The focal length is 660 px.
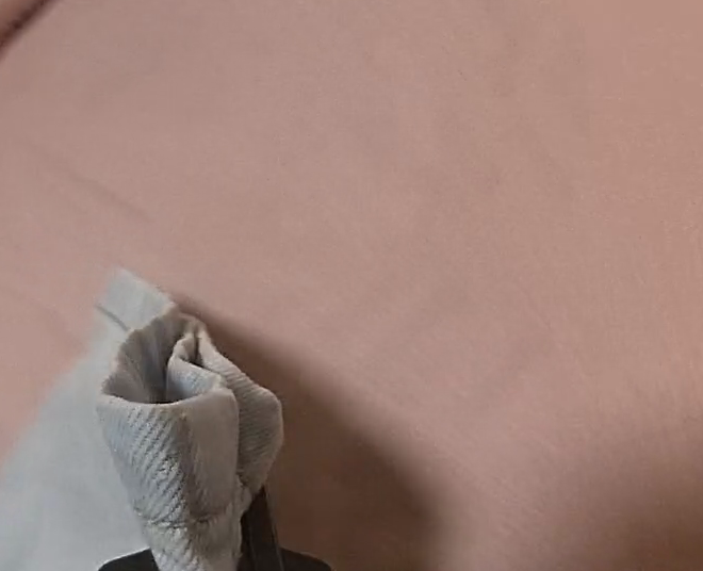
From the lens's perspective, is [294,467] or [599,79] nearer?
[294,467]

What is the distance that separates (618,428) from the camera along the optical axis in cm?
12.1

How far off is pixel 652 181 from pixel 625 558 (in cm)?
8.7

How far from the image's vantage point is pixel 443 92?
0.659 ft

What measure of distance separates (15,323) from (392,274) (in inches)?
6.95

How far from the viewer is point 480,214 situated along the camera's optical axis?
16.8 cm

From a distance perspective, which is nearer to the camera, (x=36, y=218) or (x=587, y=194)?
(x=587, y=194)

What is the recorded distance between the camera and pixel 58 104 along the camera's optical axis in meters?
0.373

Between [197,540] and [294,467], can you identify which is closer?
[197,540]

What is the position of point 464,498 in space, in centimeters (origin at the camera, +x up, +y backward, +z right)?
(-4.2, -12.8, 2.4)

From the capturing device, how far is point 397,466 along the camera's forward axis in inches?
5.51

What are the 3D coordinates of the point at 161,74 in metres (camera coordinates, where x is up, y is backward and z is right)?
(0.109, -0.312, -0.092)

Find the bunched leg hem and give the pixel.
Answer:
(190,424)

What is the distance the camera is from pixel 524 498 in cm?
12.2

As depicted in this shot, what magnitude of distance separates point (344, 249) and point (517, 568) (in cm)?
10.0

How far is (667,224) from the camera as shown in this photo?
14.0 centimetres

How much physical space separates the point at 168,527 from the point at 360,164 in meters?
0.135

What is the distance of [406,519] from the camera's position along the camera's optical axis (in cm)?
13.1
